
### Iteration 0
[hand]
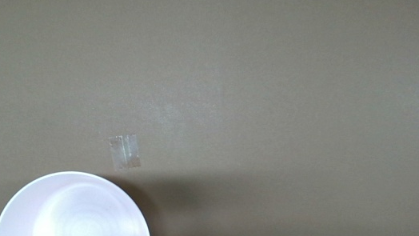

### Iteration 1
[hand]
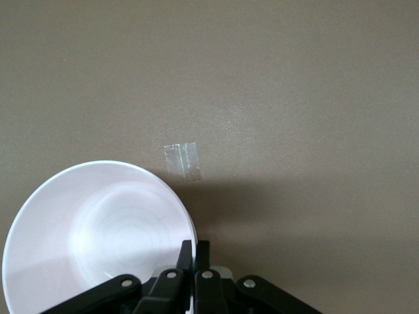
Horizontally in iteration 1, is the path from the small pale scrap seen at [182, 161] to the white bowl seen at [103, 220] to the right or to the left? left
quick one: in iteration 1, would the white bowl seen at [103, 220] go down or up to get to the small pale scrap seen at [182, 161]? up
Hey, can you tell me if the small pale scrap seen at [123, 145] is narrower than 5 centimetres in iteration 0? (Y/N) Y
